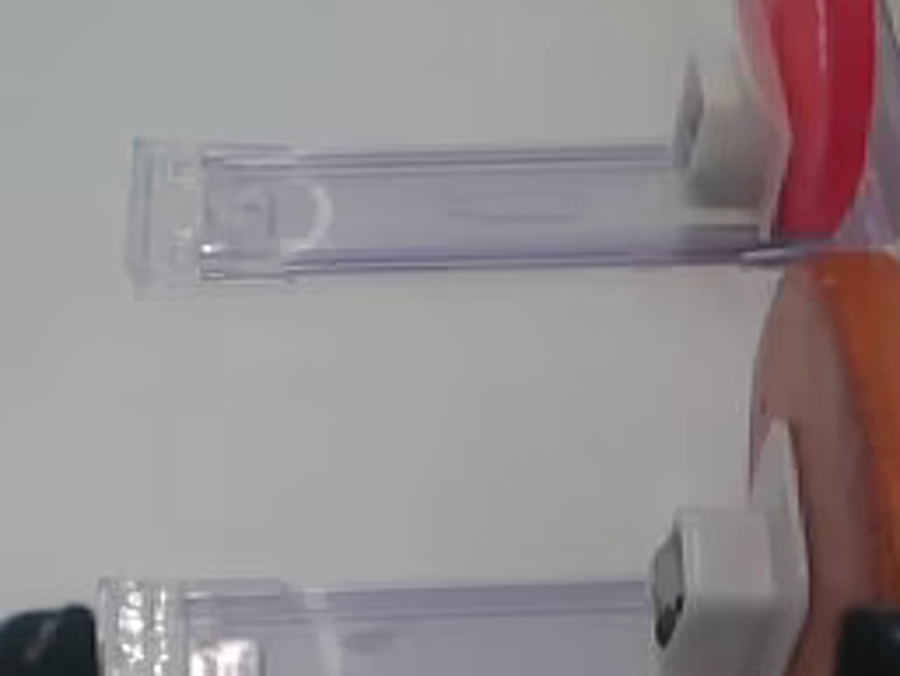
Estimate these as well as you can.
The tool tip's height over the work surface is 20.1 cm.
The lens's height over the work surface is 31.5 cm.
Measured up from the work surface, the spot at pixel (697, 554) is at 4.4 cm.
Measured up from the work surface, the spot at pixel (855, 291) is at 9.0 cm.
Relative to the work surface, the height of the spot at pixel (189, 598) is 0.0 cm.
